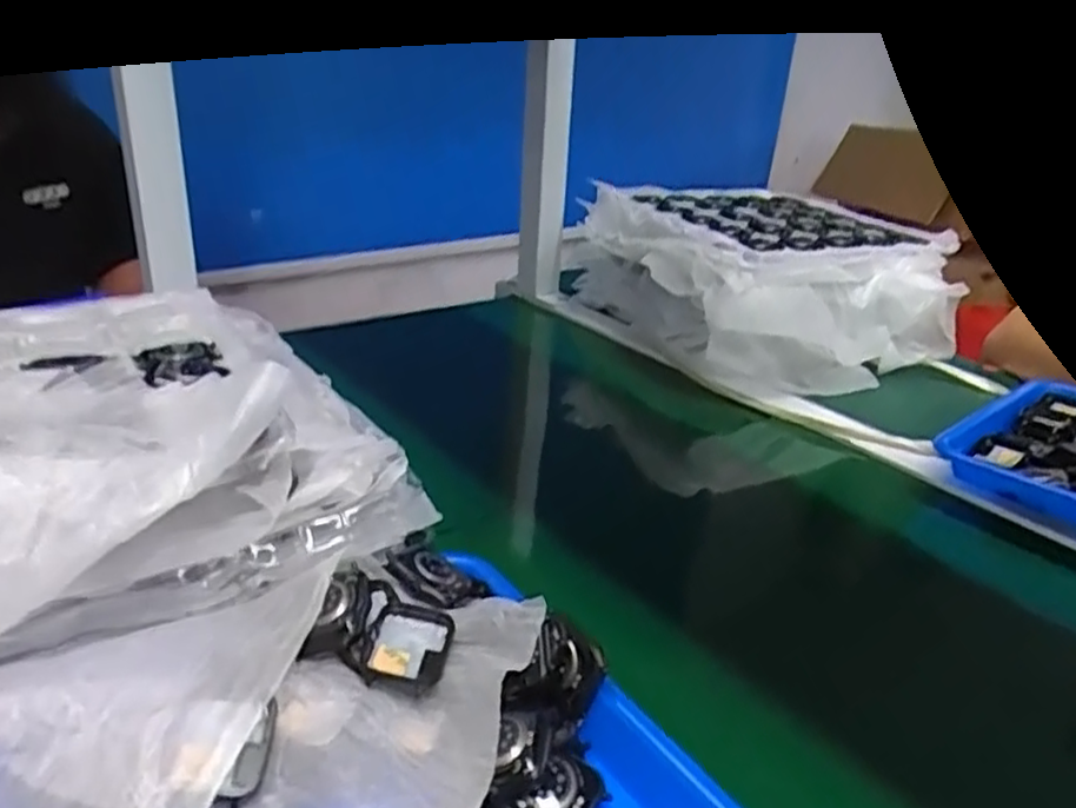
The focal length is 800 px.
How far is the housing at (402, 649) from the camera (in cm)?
37.2
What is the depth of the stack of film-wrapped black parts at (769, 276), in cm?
91.1
